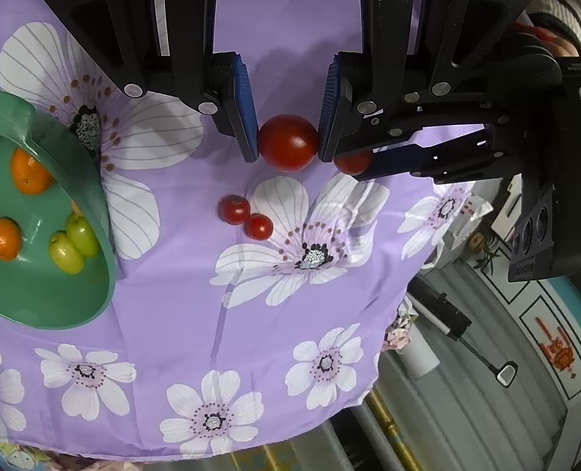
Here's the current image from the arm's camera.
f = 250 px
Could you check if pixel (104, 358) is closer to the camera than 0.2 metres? No.
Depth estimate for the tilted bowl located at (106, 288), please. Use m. The tilted bowl located at (106, 288) sits about 0.155 metres away.
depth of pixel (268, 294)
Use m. Around 0.374 metres.
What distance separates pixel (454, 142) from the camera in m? Approximately 0.135 metres.
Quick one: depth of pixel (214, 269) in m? It's 0.253 metres away.
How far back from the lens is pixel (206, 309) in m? 0.338 metres, roughly.
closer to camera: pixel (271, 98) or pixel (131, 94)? The closer one is pixel (131, 94).
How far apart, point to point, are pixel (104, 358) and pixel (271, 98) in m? Somewhere around 0.505 metres.
